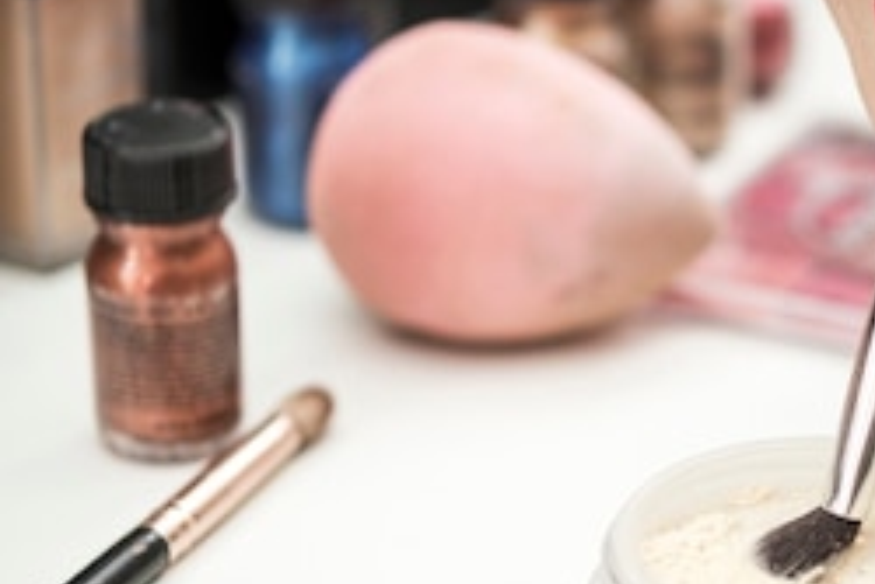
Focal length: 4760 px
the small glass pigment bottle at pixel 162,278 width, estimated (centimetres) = 2.3
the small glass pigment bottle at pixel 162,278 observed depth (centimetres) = 75.3
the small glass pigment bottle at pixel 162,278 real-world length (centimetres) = 5.7
